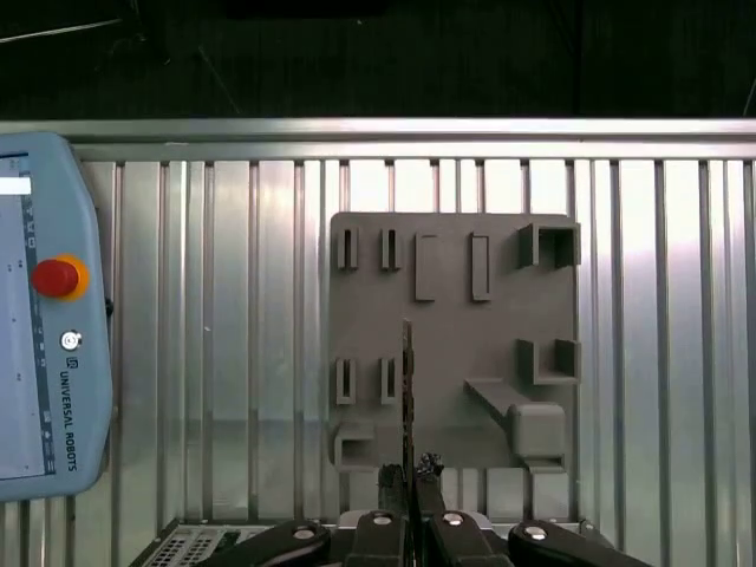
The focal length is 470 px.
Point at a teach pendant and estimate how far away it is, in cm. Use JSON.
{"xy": [47, 307], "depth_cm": 36.8}
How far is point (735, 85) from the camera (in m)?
1.198
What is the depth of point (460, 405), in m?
0.396
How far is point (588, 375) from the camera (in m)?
0.400
